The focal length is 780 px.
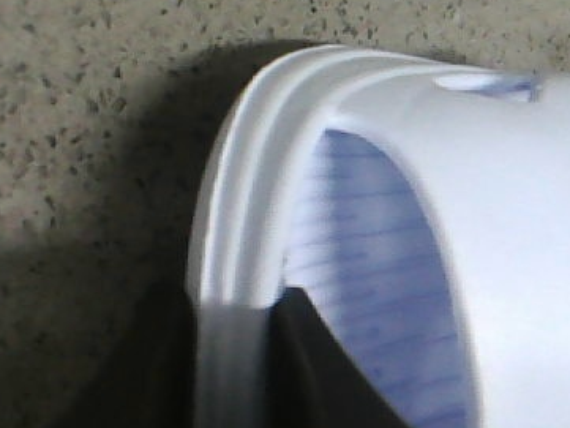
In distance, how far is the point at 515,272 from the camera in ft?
0.46

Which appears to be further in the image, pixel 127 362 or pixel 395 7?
pixel 395 7

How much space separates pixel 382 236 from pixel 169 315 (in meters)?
0.05

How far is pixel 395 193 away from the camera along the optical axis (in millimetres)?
144

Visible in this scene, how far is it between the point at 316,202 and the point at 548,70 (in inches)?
6.04

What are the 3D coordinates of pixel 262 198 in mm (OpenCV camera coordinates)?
(-3, -2, 117)

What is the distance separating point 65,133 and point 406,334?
0.07 meters

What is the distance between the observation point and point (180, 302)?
0.11 m

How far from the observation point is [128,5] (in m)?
0.14

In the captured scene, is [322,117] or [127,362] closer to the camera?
[127,362]

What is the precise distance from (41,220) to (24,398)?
0.094ft

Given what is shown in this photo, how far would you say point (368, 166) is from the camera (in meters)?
0.14

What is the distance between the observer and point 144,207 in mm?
145

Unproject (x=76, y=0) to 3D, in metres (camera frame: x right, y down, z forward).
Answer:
(-0.038, -0.038, 0.135)

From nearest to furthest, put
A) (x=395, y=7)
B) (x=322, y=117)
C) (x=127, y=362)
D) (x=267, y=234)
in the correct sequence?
(x=127, y=362)
(x=267, y=234)
(x=322, y=117)
(x=395, y=7)

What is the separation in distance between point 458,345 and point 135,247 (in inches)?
2.38

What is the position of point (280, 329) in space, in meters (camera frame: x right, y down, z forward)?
(-0.001, 0.015, 0.102)

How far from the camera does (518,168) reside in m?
0.15

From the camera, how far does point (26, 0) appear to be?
0.420 ft

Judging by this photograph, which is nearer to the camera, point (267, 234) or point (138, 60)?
point (267, 234)

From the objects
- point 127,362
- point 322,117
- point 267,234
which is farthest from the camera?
point 322,117

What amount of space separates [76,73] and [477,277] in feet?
0.26

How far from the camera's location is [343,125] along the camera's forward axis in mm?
136
